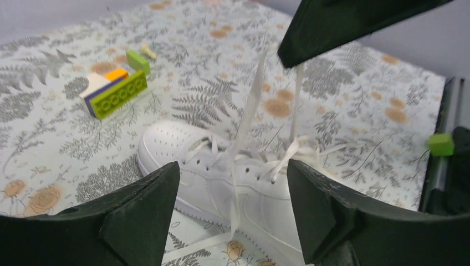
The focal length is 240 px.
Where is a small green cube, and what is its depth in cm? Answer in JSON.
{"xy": [441, 144], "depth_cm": 36.2}
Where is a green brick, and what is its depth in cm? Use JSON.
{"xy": [124, 91], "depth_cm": 35.6}
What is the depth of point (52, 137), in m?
0.312
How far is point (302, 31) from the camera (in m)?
0.128
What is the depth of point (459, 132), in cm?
39.8
